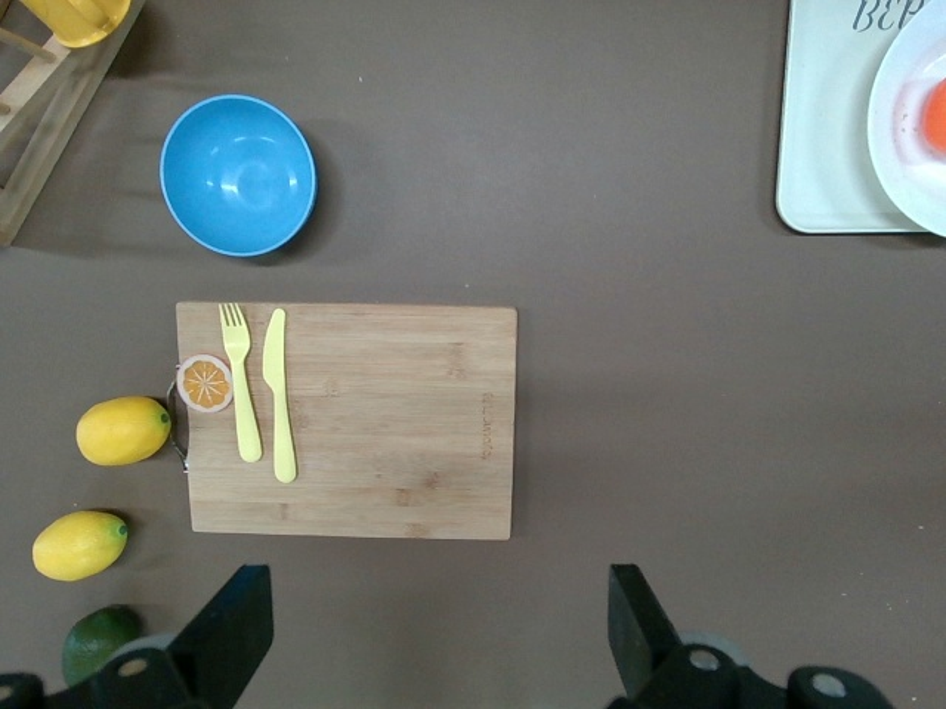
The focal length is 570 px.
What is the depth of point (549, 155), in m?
0.536
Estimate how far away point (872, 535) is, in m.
0.592
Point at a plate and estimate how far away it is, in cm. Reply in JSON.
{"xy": [908, 166], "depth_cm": 53.3}
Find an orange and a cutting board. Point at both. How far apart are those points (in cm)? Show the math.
Orange: at (204, 380), depth ≈ 55.4 cm
Cutting board: at (402, 390), depth ≈ 56.0 cm
Offset across the image ≈ 19.2 cm
Depth offset = 56.0 − 55.4 = 0.6 cm
Straight-line distance = √(offset across the image² + depth offset²) = √(19.2² + 0.6²) = 19.2 cm
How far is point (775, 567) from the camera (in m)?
0.599
